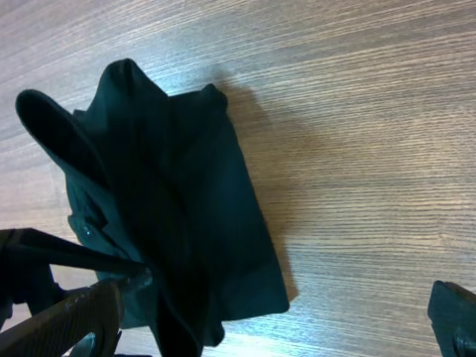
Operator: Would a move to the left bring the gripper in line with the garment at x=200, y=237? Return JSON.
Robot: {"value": true}
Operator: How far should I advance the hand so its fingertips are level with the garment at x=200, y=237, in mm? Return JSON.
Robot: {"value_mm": 160}
